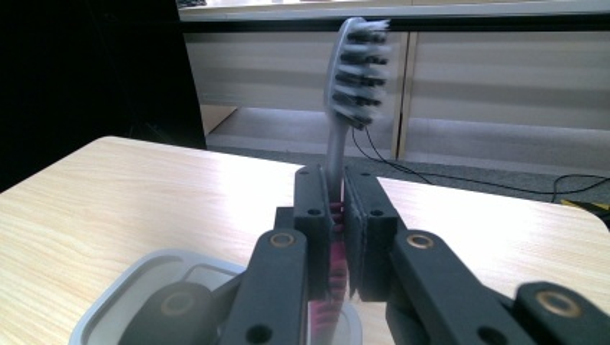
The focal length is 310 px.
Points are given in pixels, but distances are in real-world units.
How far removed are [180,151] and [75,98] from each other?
841mm

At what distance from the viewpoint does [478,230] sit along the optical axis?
34.8 centimetres

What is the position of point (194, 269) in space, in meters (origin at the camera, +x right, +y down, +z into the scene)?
(-0.071, 0.063, 0.202)

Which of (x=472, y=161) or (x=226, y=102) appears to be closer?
(x=472, y=161)

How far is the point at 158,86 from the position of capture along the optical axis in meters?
1.292

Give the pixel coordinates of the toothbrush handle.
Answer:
(334, 216)

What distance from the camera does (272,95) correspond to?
1698mm

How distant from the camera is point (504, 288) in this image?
28.9cm

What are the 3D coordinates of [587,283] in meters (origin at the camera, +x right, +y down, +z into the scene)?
(0.262, 0.102, 0.287)

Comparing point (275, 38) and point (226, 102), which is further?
point (226, 102)

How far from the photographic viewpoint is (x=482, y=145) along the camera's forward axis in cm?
169.6

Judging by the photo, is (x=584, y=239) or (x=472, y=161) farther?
(x=472, y=161)

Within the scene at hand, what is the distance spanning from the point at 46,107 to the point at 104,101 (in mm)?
197

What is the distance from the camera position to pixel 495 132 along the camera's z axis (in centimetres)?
177.3

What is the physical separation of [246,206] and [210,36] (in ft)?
4.807

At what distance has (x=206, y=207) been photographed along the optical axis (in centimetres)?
42.3

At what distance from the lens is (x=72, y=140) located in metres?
1.118

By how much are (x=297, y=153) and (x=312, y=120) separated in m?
0.299
